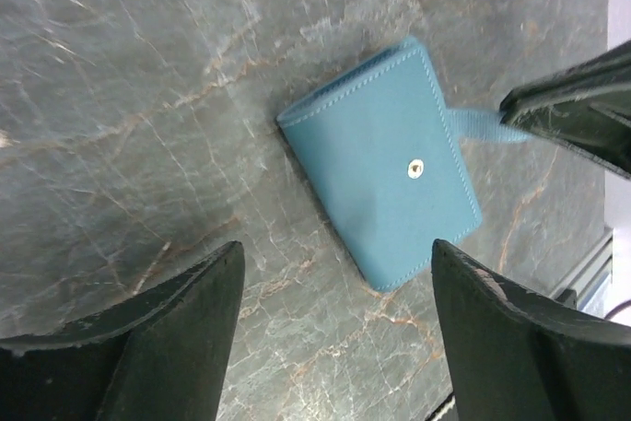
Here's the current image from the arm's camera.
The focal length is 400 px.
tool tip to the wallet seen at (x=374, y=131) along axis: 0.053 meters
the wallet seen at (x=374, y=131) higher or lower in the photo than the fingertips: higher
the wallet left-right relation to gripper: right
